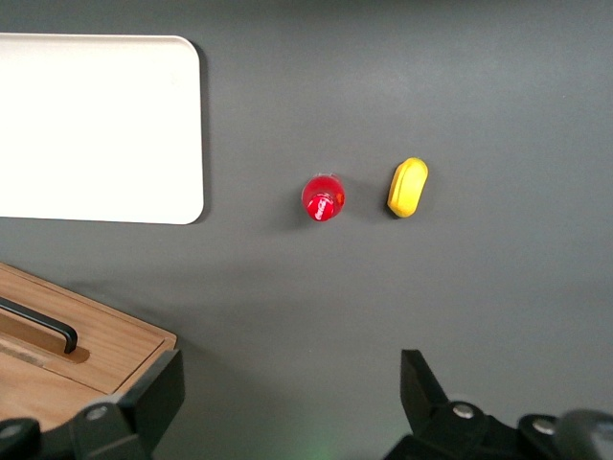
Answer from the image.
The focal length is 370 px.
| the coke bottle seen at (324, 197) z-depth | 15 in |
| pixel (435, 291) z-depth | 22 in |
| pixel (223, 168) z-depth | 22 in |
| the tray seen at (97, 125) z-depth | 21 in |
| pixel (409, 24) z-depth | 20 in |
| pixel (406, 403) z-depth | 5 in |
